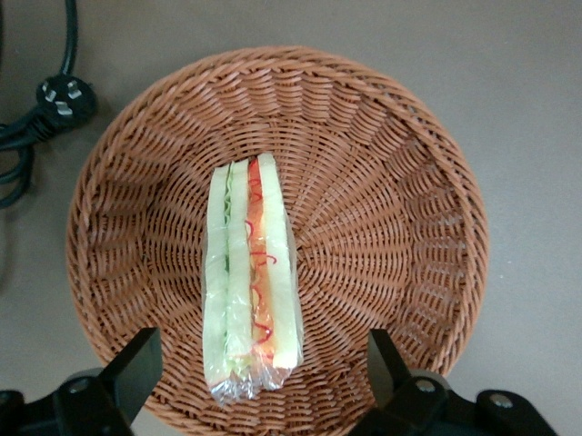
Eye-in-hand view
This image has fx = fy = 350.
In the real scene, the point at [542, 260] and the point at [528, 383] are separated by 0.116m, point to point.
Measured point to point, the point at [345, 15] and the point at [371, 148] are 0.104m apart.
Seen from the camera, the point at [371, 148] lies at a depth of 0.269m.
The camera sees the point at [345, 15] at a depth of 0.269m.
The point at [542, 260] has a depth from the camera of 0.300m.
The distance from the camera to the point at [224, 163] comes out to 0.273m.
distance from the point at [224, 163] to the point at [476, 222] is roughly 0.186m
